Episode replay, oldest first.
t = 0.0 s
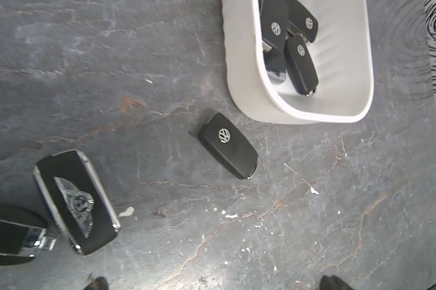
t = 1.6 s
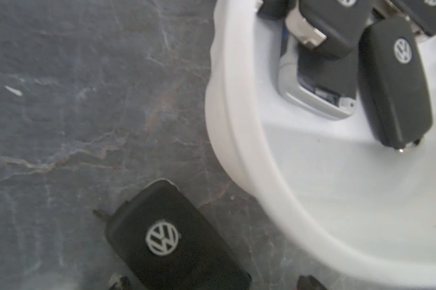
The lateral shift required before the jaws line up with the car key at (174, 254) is 1.6 centimetres to the left.
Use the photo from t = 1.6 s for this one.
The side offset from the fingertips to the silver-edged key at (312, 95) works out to 4.5 centimetres to the right.
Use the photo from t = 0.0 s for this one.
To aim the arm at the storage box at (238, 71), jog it 2.1 centimetres to the right and 6.3 centimetres up.
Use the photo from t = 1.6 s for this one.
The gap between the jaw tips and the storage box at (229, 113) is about 7.9 centimetres.
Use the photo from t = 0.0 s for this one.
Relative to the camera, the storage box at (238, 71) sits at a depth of 19.9 centimetres.
